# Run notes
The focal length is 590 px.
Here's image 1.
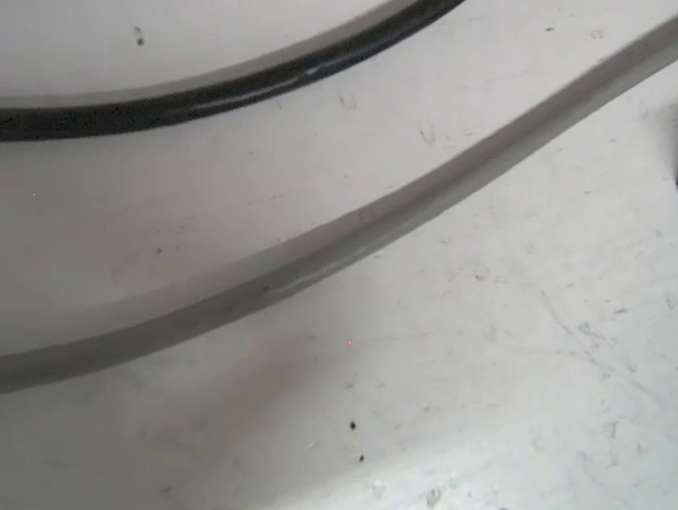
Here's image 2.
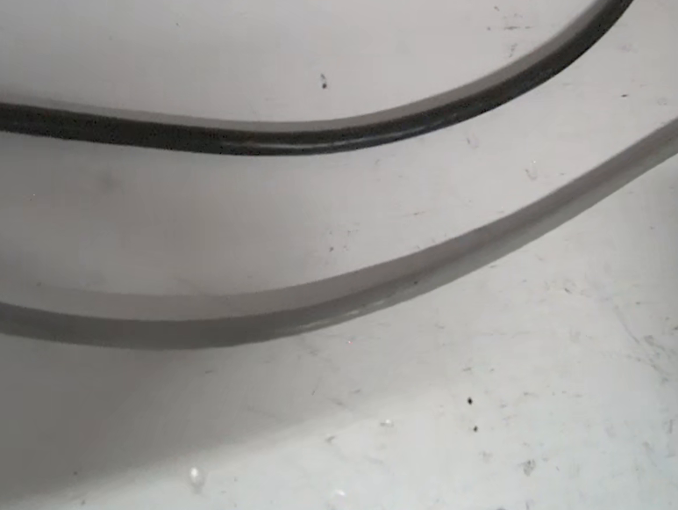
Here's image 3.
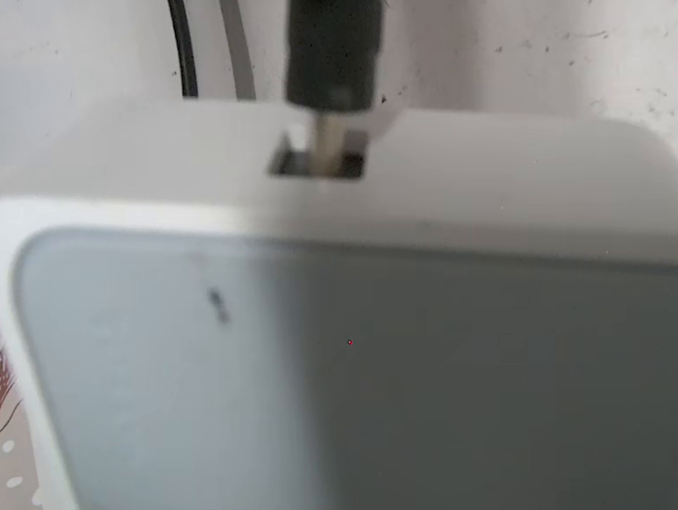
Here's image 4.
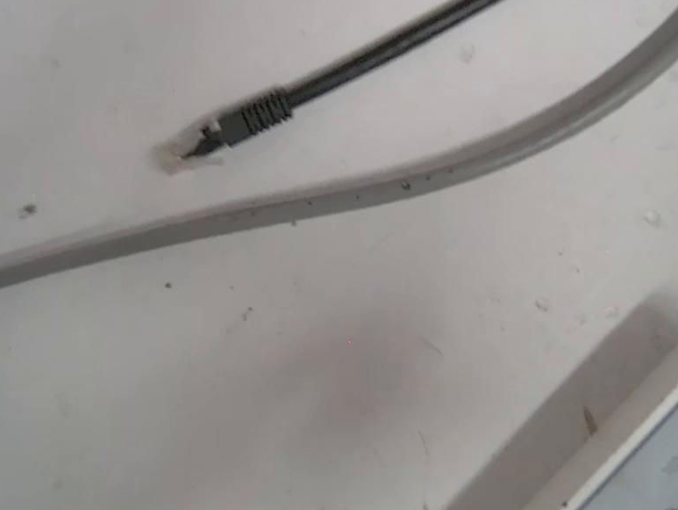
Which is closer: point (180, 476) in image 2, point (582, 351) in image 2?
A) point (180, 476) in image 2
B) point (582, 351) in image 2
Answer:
A) point (180, 476) in image 2
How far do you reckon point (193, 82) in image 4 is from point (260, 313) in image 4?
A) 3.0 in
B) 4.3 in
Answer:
A) 3.0 in
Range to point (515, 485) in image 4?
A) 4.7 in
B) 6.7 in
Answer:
B) 6.7 in
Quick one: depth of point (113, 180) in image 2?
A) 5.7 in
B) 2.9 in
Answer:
A) 5.7 in
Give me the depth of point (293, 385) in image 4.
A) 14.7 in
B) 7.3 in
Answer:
B) 7.3 in
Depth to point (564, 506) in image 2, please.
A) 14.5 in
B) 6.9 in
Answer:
B) 6.9 in
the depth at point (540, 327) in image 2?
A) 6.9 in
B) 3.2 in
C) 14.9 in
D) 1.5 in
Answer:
A) 6.9 in
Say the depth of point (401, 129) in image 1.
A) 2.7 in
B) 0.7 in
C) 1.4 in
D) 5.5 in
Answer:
D) 5.5 in
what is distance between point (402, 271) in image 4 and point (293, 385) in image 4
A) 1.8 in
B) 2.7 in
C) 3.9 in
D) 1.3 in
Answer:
A) 1.8 in
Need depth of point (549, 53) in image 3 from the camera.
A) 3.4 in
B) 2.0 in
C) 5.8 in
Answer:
C) 5.8 in
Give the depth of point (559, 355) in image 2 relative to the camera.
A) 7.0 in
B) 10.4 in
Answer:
A) 7.0 in
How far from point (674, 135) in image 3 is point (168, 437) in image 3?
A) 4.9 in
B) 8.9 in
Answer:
A) 4.9 in
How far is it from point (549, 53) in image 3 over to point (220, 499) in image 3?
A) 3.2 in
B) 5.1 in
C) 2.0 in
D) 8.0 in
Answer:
B) 5.1 in
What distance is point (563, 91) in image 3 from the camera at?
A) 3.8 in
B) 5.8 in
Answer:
B) 5.8 in
